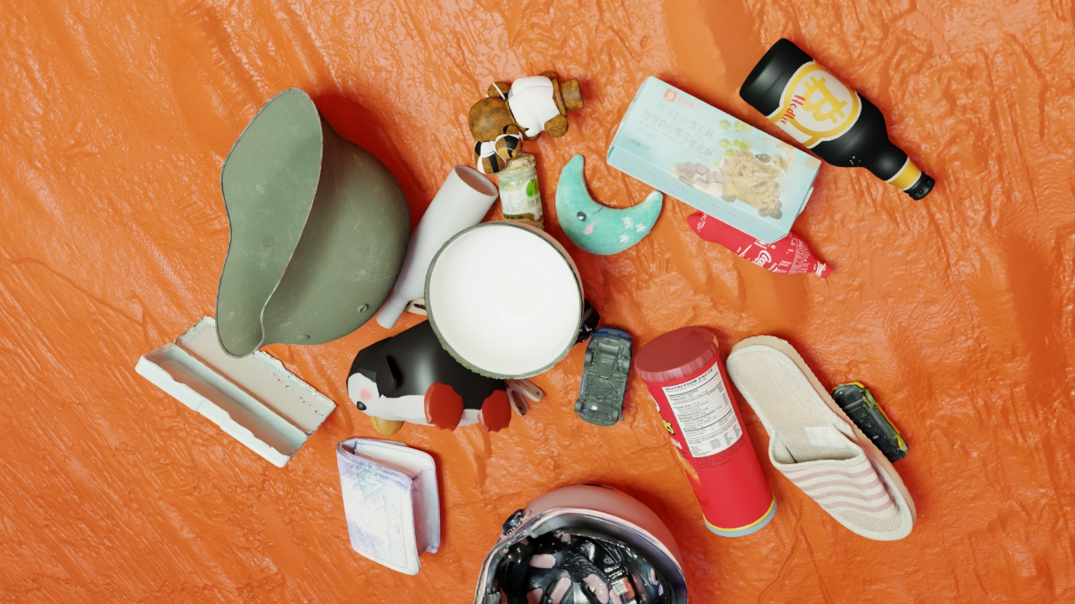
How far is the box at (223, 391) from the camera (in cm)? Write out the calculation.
Opposite edges: (162, 345), (306, 441)
Real size ≈ 20.2 cm
Size in pixels = √((306 − 162)² + (441 − 345)²) = 173 px
Focal length ≈ 770 px
Depth = focal length × real size ÷ size in pixels = 770 × 20.2 ÷ 173 = 89.9 cm
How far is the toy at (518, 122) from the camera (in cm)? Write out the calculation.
Opposite edges: (474, 140), (578, 80)
Real size ≈ 11.1 cm
Size in pixels = √((578 − 474)² + (140 − 80)²) = 120 px
Depth = focal length × real size ÷ size in pixels = 770 × 11.1 ÷ 120 = 71.2 cm
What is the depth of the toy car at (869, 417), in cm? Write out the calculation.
Opposite edges: (842, 384), (904, 457)
Real size ≈ 9.9 cm
Size in pixels = √((904 − 842)² + (457 − 384)²) = 96 px
Depth = focal length × real size ÷ size in pixels = 770 × 9.9 ÷ 96 = 79.4 cm
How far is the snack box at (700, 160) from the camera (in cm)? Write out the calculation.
Opposite edges: (623, 117), (804, 207)
Real size ≈ 18.0 cm
Size in pixels = √((804 − 623)² + (207 − 117)²) = 202 px
Depth = focal length × real size ÷ size in pixels = 770 × 18.0 ÷ 202 = 68.6 cm
